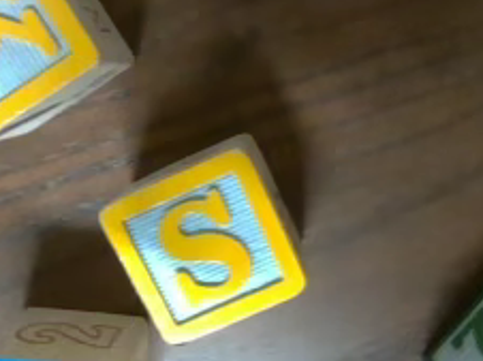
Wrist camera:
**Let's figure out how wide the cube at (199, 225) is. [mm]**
31

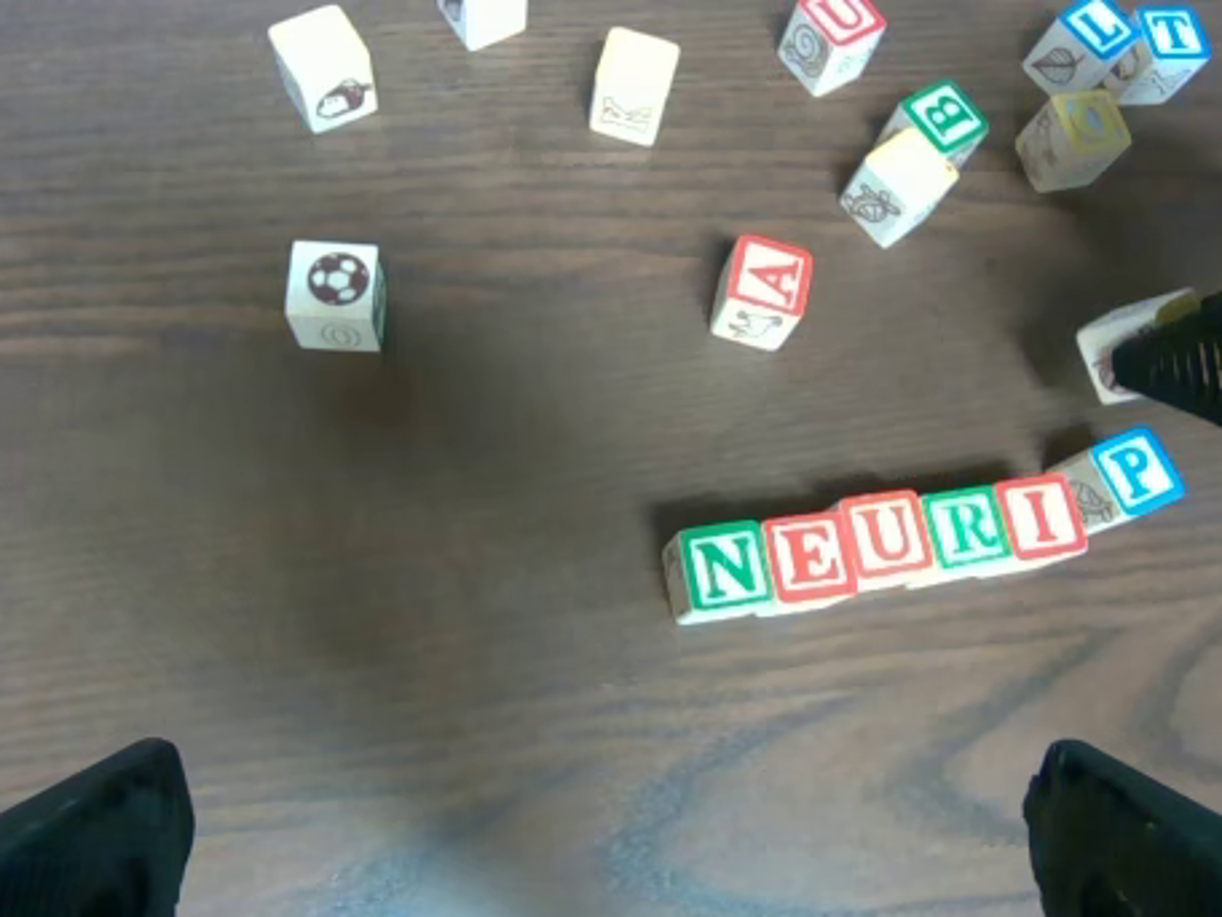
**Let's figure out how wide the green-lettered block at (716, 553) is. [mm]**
34

